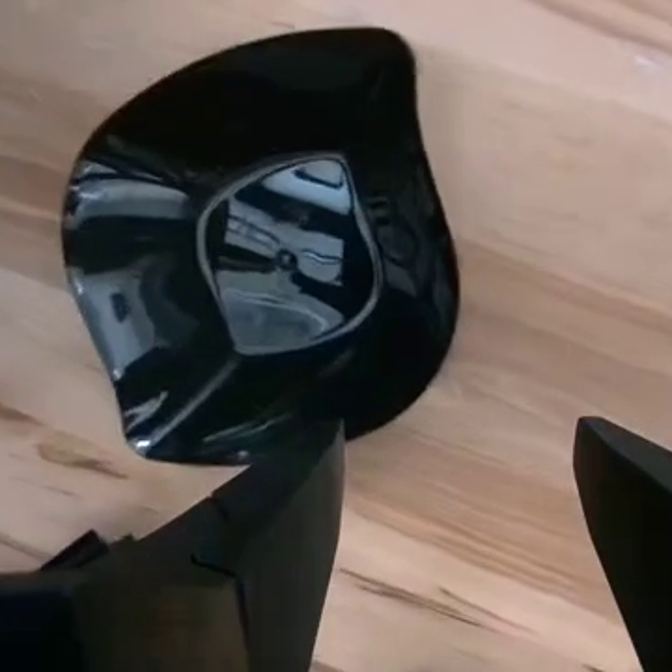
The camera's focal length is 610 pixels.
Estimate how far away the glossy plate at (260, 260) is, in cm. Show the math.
True size ≈ 8.9 cm
Edge pixels: (71, 289), (441, 211)
Size in pixels = √((441 − 71)² + (289 − 211)²) = 378 px
Depth = focal length × true size ÷ size in pixels = 610 × 8.9 ÷ 378 = 14.4 cm
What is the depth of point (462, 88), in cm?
13.2
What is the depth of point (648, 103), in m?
0.12
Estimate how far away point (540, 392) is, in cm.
14.8
